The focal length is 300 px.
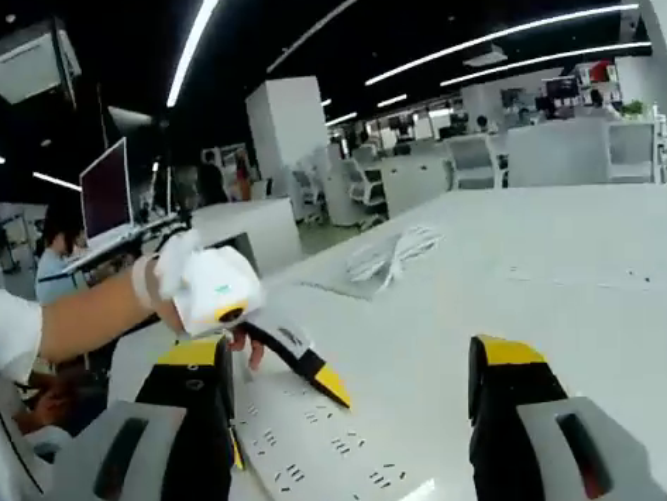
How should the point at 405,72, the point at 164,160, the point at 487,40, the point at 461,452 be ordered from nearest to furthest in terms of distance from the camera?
the point at 461,452 < the point at 164,160 < the point at 487,40 < the point at 405,72

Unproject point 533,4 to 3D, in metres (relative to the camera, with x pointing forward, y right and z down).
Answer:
(2.259, 2.681, -3.199)

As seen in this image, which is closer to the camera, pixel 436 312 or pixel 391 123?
pixel 436 312

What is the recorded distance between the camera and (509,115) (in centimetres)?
386.3

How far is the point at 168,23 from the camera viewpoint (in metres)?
2.054

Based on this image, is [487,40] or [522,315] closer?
[522,315]

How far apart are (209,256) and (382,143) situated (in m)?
4.950

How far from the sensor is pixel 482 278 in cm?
42.2

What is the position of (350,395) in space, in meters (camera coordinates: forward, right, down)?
(0.282, 0.015, 0.151)

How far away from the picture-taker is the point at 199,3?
1.918 meters

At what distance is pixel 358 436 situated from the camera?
0.224 m

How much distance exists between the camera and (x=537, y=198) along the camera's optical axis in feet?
2.287

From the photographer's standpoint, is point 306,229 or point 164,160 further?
point 306,229

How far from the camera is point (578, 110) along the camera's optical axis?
2.949m

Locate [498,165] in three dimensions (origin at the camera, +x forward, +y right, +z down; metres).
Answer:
(2.130, 1.367, -0.672)

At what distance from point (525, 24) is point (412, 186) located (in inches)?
132.12

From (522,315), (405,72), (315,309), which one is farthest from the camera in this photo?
(405,72)

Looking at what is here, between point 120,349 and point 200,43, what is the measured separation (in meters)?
3.721

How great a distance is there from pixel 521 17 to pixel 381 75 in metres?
2.658

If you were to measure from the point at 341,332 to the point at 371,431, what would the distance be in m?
0.181

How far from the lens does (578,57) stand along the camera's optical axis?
2864 millimetres

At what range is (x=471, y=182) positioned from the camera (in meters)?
2.350

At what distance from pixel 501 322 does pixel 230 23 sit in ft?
12.302
